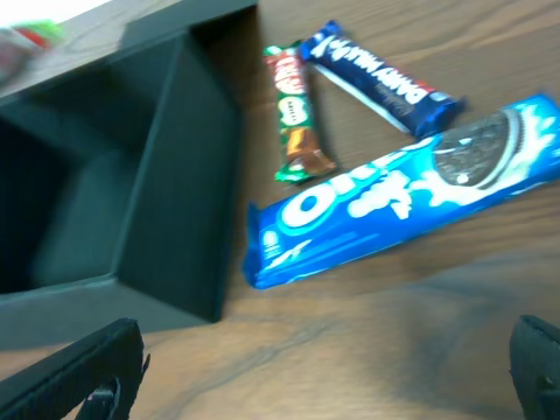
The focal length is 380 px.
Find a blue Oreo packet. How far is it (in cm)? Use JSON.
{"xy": [449, 175], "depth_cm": 17.9}
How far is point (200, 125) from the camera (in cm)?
25.2
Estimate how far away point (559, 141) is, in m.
0.168
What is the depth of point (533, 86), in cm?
23.2
